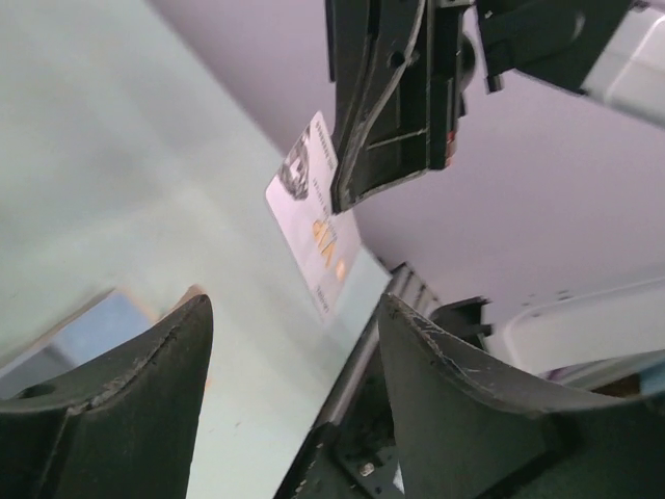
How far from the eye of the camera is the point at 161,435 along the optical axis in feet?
0.297

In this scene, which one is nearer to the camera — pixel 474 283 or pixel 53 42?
pixel 53 42

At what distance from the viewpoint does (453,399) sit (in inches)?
3.09

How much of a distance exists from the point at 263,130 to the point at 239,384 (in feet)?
1.595

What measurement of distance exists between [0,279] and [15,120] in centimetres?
16.2

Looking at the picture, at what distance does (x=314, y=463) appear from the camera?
1.226ft

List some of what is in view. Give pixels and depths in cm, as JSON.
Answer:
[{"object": "card", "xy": [314, 213], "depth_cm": 19.3}]

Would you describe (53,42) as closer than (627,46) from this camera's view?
No

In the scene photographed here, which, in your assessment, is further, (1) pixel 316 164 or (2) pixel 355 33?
(2) pixel 355 33

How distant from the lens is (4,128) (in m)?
0.346

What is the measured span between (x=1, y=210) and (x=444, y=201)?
0.567 m

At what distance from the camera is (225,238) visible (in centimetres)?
46.4

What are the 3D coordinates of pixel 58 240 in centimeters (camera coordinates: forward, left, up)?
(32.3, 20.8, 0.7)

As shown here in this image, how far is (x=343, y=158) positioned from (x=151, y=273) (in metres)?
0.234

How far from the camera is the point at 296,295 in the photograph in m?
0.497

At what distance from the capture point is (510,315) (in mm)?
379

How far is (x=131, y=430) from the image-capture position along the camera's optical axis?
0.244 feet

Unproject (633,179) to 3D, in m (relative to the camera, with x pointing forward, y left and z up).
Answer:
(0.606, -0.389, 0.091)
